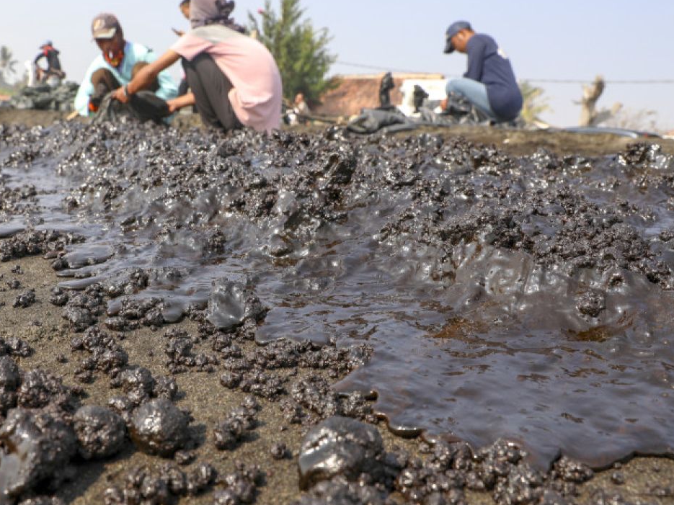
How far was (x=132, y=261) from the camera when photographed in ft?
11.6

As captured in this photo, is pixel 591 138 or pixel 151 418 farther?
pixel 591 138

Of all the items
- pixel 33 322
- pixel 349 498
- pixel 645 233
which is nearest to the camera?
pixel 349 498

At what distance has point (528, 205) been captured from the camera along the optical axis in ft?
12.4

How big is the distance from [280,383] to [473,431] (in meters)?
0.75

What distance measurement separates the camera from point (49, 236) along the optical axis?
3.83m

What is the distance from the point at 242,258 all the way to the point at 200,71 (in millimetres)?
3897

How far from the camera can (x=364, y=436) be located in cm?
178

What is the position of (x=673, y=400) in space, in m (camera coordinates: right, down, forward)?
(1.24, 0.55, 2.21)

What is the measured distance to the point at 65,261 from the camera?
3.49m

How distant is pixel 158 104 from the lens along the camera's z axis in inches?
294

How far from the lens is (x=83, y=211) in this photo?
4.56 meters

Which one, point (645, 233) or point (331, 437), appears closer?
point (331, 437)

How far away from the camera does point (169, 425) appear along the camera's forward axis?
1853 millimetres

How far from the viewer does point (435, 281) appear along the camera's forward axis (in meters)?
3.19

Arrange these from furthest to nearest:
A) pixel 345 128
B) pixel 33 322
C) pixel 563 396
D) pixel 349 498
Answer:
1. pixel 345 128
2. pixel 33 322
3. pixel 563 396
4. pixel 349 498

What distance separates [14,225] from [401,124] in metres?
5.50

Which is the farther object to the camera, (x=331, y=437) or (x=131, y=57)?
(x=131, y=57)

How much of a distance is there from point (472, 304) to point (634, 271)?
84 centimetres

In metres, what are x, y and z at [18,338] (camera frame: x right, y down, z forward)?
(-1.38, 0.37, 2.51)

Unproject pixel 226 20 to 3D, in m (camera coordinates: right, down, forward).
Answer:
(-1.29, -2.70, 6.85)

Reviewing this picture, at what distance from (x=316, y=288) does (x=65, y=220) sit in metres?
2.31

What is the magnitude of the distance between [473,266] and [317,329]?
0.98m
